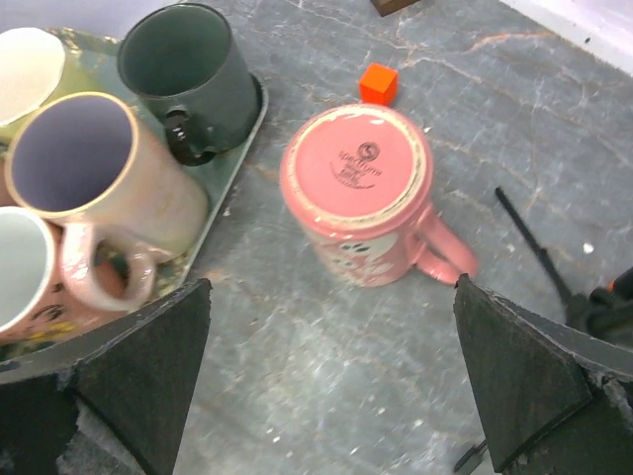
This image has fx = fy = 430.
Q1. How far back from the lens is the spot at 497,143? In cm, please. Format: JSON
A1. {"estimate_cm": 34.8}

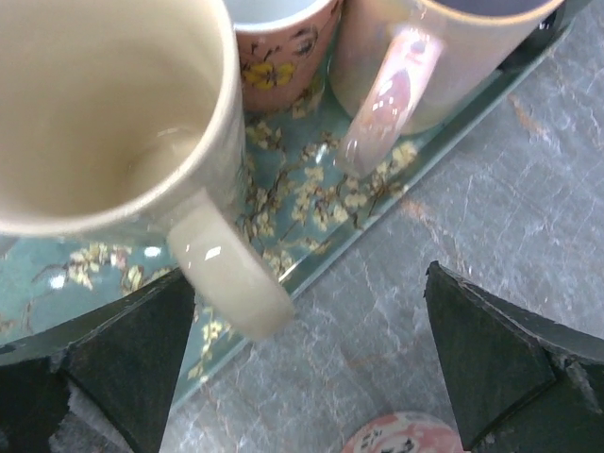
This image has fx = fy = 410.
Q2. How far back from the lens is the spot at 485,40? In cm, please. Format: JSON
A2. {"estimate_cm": 15.0}

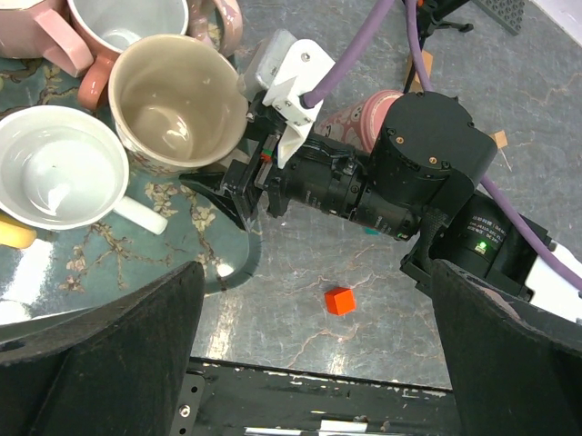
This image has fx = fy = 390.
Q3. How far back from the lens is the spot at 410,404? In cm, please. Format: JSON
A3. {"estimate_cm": 52.6}

